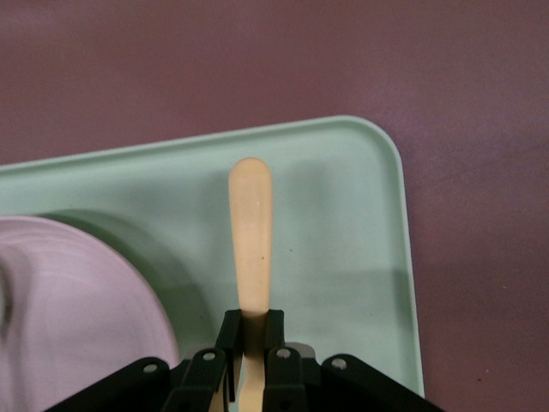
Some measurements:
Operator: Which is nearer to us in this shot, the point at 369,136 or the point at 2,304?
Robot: the point at 369,136
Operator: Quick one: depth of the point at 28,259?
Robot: about 22.1 cm
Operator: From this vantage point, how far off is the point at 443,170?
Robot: about 19.9 cm
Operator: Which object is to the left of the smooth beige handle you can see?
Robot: A round pink dish
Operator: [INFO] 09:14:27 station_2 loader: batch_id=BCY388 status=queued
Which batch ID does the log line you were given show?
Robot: The batch ID in the log line is BCY388.
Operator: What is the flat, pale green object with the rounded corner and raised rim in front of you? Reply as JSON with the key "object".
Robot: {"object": "tray"}
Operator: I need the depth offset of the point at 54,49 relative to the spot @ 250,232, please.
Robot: about 7.3 cm
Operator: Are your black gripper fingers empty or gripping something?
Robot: Gripping something
